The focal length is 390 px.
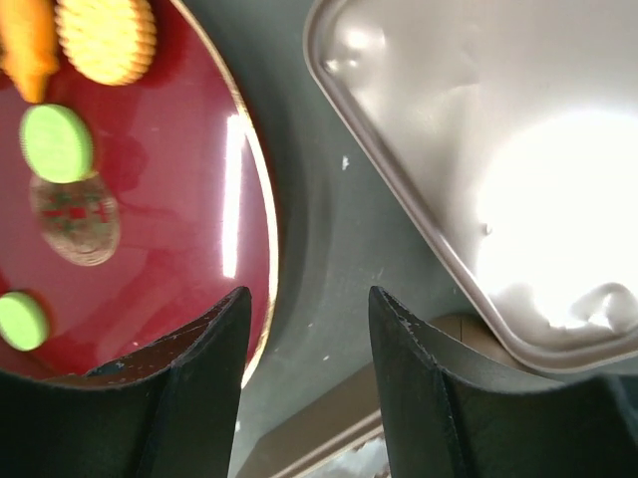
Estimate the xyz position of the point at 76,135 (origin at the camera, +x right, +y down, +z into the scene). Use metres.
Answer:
(-0.138, -0.060, 0.219)

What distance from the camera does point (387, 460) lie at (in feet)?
0.648

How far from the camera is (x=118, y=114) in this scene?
0.212 meters

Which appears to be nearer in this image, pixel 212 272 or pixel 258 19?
pixel 258 19

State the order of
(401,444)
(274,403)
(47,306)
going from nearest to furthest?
1. (401,444)
2. (274,403)
3. (47,306)

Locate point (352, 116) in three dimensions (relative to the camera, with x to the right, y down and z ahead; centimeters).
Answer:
(1.5, -5.6, 17.4)

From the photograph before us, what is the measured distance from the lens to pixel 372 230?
18.7 cm

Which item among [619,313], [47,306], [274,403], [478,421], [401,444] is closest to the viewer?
[478,421]

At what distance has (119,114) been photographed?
0.696 ft

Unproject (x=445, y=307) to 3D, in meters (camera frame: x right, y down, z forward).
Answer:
(0.060, 0.031, 0.186)

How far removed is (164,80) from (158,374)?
0.173 m

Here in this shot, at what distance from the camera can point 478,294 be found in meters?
0.178

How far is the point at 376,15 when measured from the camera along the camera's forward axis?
15.9 cm

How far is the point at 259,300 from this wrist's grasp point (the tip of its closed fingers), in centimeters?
7.1

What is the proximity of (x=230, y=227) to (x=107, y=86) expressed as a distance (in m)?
0.102

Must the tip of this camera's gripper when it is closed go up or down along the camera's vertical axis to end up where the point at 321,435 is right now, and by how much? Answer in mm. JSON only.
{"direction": "down", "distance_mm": 74}

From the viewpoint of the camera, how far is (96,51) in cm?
18.6

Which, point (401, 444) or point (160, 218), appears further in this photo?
point (160, 218)

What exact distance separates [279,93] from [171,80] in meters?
0.058

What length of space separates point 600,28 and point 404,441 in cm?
15.4

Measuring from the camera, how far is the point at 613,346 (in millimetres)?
166

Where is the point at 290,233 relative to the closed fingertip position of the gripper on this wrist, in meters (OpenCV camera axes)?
(-0.011, -0.025, 0.053)

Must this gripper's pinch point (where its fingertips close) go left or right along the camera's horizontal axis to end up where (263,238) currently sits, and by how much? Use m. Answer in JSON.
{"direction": "left", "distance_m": 0.025}

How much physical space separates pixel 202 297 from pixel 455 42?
0.181 m

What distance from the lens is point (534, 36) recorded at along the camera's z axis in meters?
0.145

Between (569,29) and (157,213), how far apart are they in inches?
8.28

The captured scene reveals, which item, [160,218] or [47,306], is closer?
[160,218]
